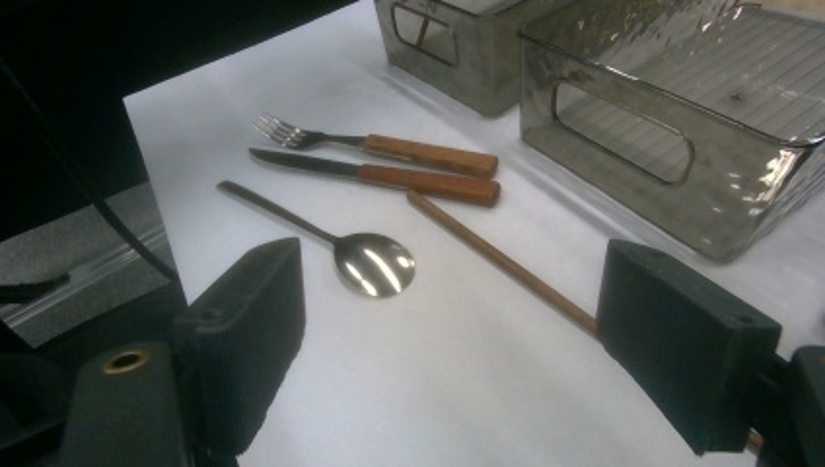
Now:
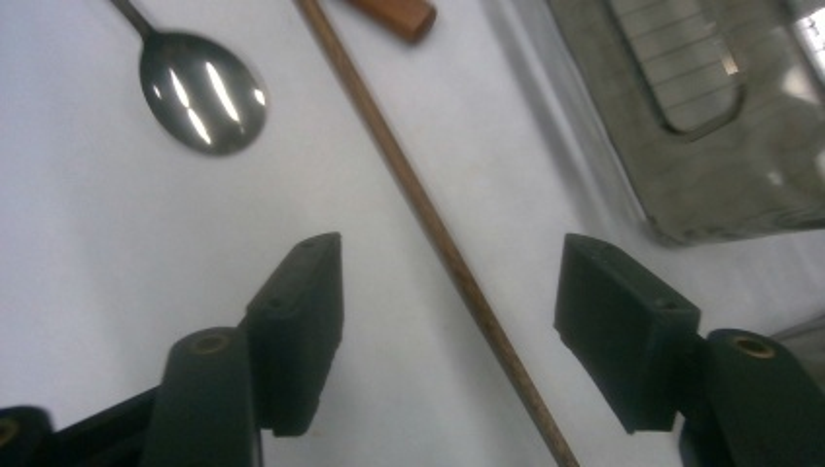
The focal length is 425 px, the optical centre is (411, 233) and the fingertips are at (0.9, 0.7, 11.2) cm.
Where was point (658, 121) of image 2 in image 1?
[658, 183]
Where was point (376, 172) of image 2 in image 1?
[497, 277]
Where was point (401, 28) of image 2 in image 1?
[483, 197]
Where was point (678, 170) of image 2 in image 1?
[689, 204]
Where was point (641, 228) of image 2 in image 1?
[694, 259]
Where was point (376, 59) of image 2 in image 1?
[473, 219]
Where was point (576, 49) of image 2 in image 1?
[593, 180]
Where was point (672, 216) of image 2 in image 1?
[714, 243]
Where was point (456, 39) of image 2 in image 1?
[516, 197]
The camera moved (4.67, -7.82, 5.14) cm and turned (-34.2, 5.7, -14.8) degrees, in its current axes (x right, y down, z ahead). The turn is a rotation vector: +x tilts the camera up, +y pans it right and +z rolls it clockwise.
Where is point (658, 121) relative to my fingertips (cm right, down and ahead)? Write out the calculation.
Same point in image 1: (658, 183)
Lens distortion: small
With the camera's turn undone = (658, 183) rotated by (34.2, -5.7, 14.8) degrees = (695, -34)
Shift in y = -34 - 121 = -155 px
Pixels from centre = -34 - 233 = -267 px
Depth = (focal length × move down - pixels from centre × move ahead) / shift = (425 × (-7.82) - (-267) × 5.14) / (-155) = (-3323.5 - (-1372.38)) / (-155) = -1951.12 / (-155) = 12.6 cm
Right of the camera = (x - centre x) × depth / focal length = (658 - 411) × 12.6 / 425 = 7.3 cm
Down from the camera = (y - centre y) × depth / focal length = (121 - 233) × 12.6 / 425 = -3.3 cm
Offset = (right, down, depth) - fingertips = (7.3, -3.3, 12.6) - (0.9, 0.7, 11.2) = (6.4, -4.0, 1.4) cm
Between the fingers? no
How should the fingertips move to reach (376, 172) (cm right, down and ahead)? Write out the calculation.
Same point in image 1: (497, 277)
Lens distortion: small
With the camera's turn undone = (497, 277) rotated by (34.2, -5.7, 14.8) degrees = (480, 27)
Shift in y = 27 - 172 = -145 px
Pixels from centre = 27 - 233 = -206 px
Depth = (focal length × move down - pixels from centre × move ahead) / shift = (425 × (-7.82) - (-206) × 5.14) / (-145) = (-3323.5 - (-1058.84)) / (-145) = -2264.66 / (-145) = 15.6 cm
Right of the camera = (x - centre x) × depth / focal length = (376 - 411) × 15.6 / 425 = -1.3 cm
Down from the camera = (y - centre y) × depth / focal length = (172 - 233) × 15.6 / 425 = -2.2 cm
Offset = (right, down, depth) - fingertips = (-1.3, -2.2, 15.6) - (0.9, 0.7, 11.2) = (-2.2, -2.9, 4.4) cm
Between the fingers? no
